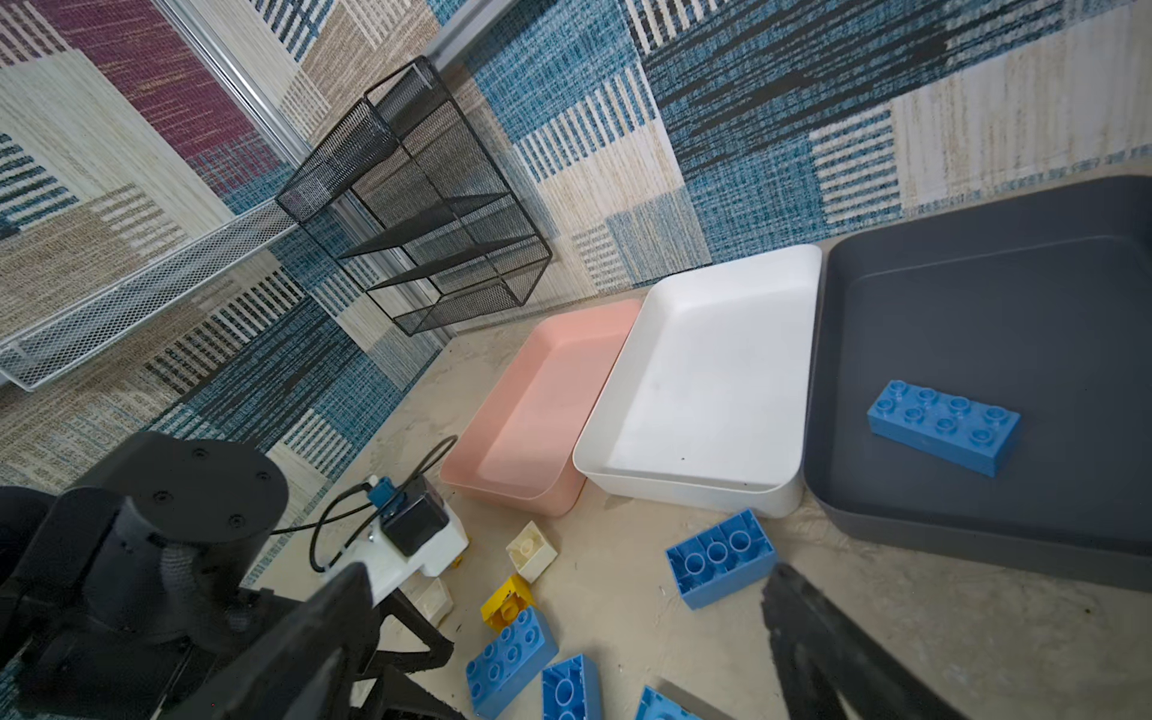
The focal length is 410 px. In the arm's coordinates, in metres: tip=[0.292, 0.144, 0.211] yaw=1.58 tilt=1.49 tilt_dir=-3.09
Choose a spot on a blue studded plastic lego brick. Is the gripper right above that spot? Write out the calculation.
Blue studded plastic lego brick: at (950, 426)
Spot straight below the gripper: below the image
Gap right in the image ≈ 0.162 m
Gap up in the image ≈ 0.124 m
Image right, in the arm's axes = (cos(yaw), sin(yaw)) = (cos(1.58), sin(1.58)) = (-0.009, 1.000)
Image up, in the arm's axes = (-sin(yaw), cos(yaw)) = (-1.000, -0.009)
Move = gap right × image right + gap up × image up = 0.162 × (-0.009, 1.000) + 0.124 × (-1.000, -0.009) = (-0.125, 0.161) m
Goal = tip + move = (0.292, 0.144) + (-0.125, 0.161) = (0.167, 0.305) m
Distance to move = √((-0.125)² + 0.161²) = 0.204 m
Lined up (within 0.02 m)? 0.204 ≥ 0.02, so no
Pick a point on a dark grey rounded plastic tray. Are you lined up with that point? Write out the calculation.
Dark grey rounded plastic tray: at (993, 303)
Spot straight below the gripper: below the image
Gap right in the image ≈ 0.257 m
Gap up in the image ≈ 0.216 m
Image right, in the arm's axes = (cos(yaw), sin(yaw)) = (cos(1.58), sin(1.58)) = (-0.009, 1.000)
Image up, in the arm's axes = (-sin(yaw), cos(yaw)) = (-1.000, -0.009)
Move = gap right × image right + gap up × image up = 0.257 × (-0.009, 1.000) + 0.216 × (-1.000, -0.009) = (-0.218, 0.255) m
Goal = tip + move = (0.292, 0.144) + (-0.218, 0.255) = (0.074, 0.399) m
Distance to move = √((-0.218)² + 0.255²) = 0.335 m
Lined up (within 0.02 m)? 0.335 ≥ 0.02, so no
